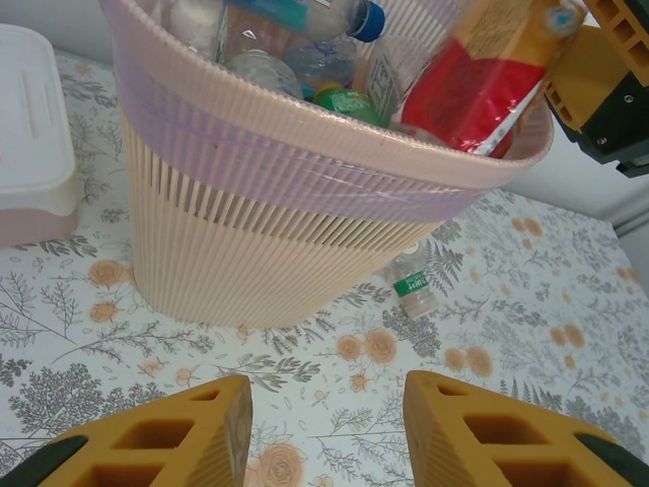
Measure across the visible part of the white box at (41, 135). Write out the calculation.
True size ≈ 19.6 cm
Endpoints: (41, 36), (41, 240)
Apparent size = 240 - 36 = 204 px
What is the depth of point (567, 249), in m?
0.730
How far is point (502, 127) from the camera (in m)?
0.190
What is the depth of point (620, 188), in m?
0.840
